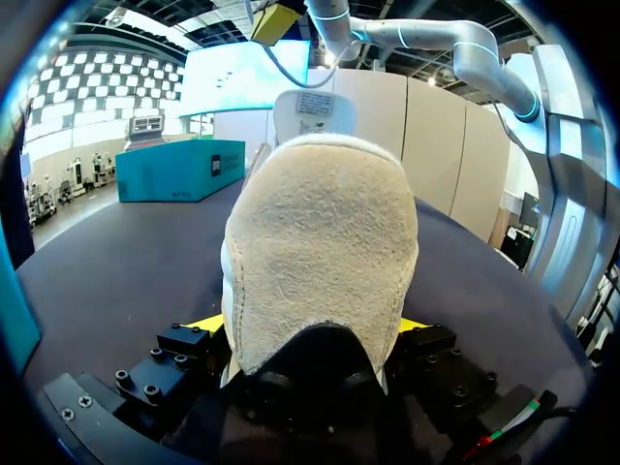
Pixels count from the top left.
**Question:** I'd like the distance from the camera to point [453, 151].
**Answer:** around 1.778 meters

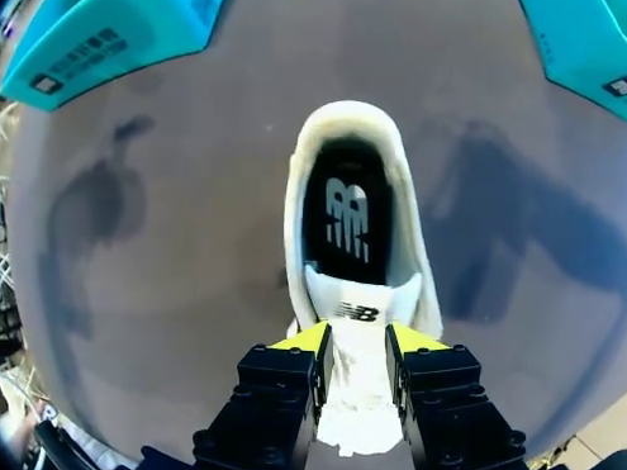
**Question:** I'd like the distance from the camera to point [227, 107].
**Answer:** around 0.225 meters

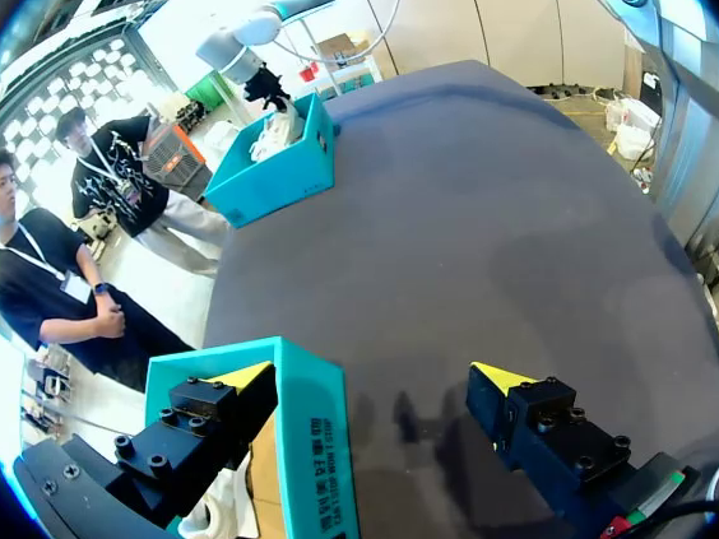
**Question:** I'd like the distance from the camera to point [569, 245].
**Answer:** around 0.322 meters

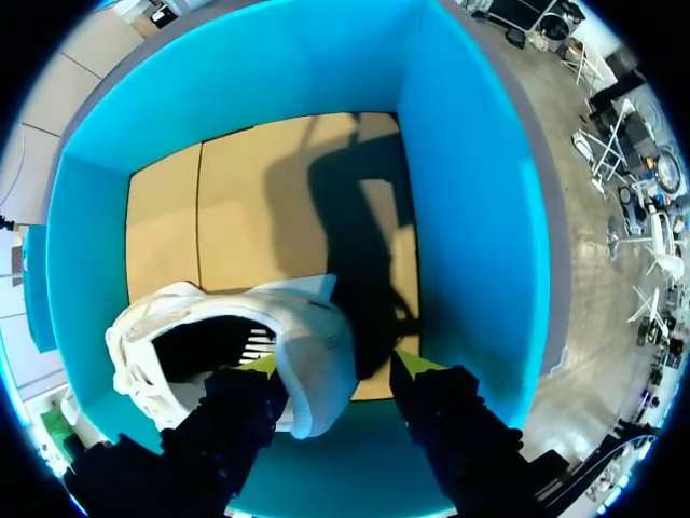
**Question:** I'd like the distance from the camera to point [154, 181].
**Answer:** around 0.198 meters

